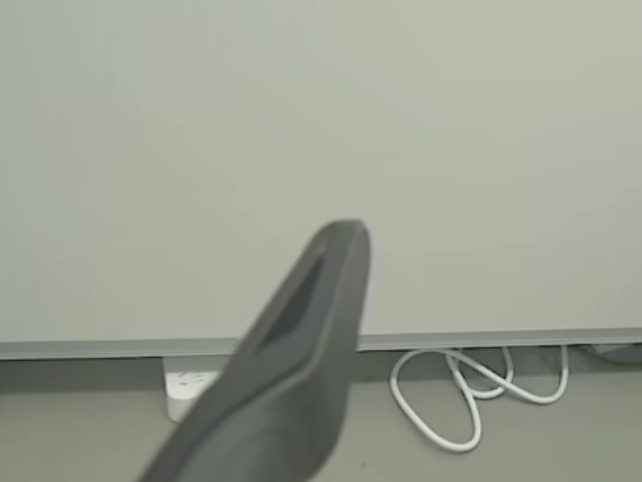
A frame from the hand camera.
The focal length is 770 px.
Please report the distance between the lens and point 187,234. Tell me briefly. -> Point 187,234 appears at a camera distance of 75.9 cm.
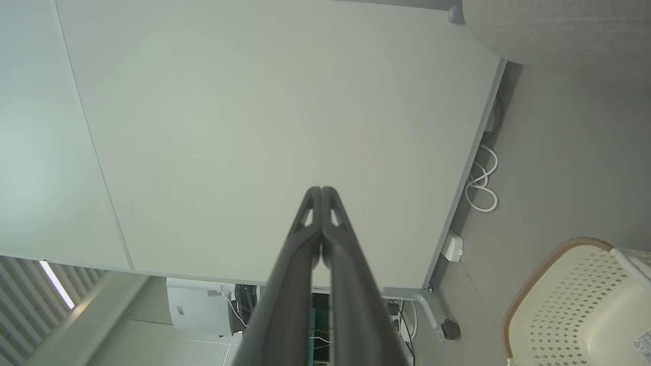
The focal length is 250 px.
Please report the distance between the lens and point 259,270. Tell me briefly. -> Point 259,270 appears at a camera distance of 95.6 cm.
